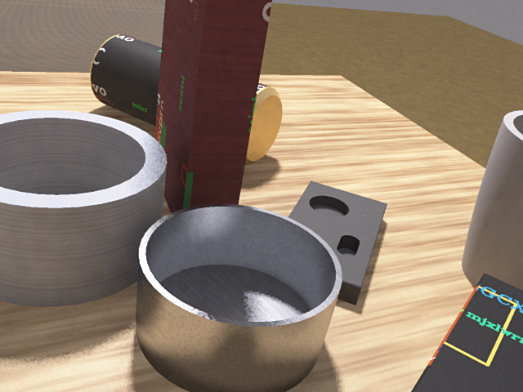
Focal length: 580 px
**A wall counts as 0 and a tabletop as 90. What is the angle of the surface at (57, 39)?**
0 degrees.

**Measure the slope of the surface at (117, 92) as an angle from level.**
82 degrees.

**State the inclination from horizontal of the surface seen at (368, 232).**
0 degrees.

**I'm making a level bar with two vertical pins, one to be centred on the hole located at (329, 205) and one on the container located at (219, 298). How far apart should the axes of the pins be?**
4 inches.

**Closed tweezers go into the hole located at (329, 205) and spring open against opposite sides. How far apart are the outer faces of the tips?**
1 inch.

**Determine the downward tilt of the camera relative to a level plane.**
29 degrees.

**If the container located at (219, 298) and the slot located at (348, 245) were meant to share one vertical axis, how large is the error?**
3 inches.

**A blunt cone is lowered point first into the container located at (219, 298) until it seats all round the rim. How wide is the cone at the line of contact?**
3 inches.

